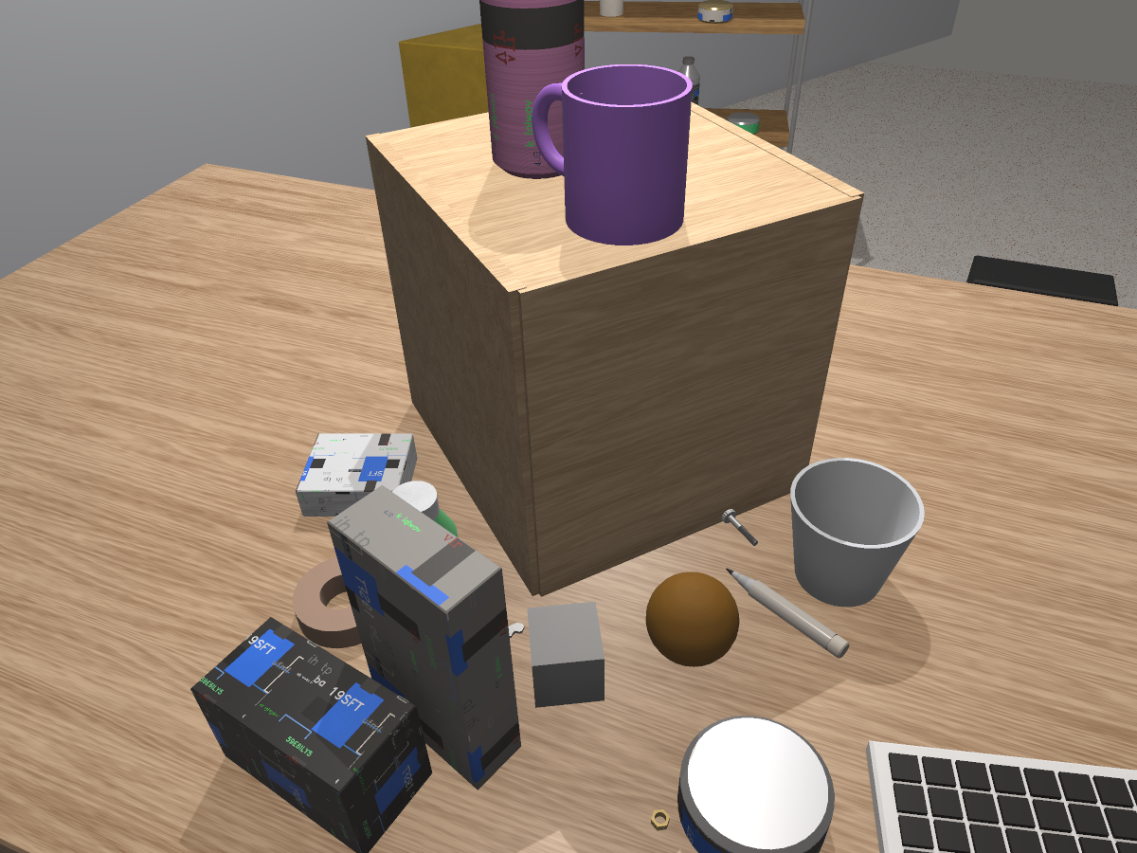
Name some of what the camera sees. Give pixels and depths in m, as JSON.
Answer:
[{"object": "box", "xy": [432, 628], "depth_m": 0.433}, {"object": "cup", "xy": [852, 517], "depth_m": 0.644}]

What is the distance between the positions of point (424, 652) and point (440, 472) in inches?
11.46

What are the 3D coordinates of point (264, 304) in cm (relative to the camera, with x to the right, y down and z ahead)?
(-33.7, -13.5, 95.8)

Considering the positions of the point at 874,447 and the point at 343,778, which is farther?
the point at 874,447

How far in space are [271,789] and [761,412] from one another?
0.407 metres

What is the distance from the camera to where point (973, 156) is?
3.509 meters

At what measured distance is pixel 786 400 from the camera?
634mm

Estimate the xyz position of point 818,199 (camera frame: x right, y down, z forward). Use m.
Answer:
(0.159, -0.144, 0.550)

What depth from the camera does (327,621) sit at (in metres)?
0.593

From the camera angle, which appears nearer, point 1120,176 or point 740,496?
point 740,496

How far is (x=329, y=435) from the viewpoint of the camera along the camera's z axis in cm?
73.3

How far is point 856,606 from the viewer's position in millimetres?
616

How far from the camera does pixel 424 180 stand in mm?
587

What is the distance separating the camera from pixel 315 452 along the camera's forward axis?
71.6 cm

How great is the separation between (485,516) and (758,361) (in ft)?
0.806

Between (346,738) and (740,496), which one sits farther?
(740,496)

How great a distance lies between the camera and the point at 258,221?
1.121 meters

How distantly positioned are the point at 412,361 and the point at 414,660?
0.338 m
